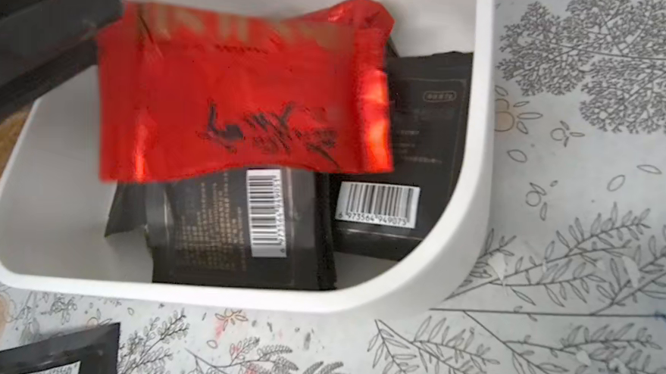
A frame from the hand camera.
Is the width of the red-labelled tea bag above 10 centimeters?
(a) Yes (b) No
(b) No
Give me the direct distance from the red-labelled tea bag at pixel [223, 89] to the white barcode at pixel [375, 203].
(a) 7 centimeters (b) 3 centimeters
(a) 7 centimeters
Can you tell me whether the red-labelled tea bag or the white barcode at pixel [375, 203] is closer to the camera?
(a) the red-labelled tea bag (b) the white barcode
(a) the red-labelled tea bag
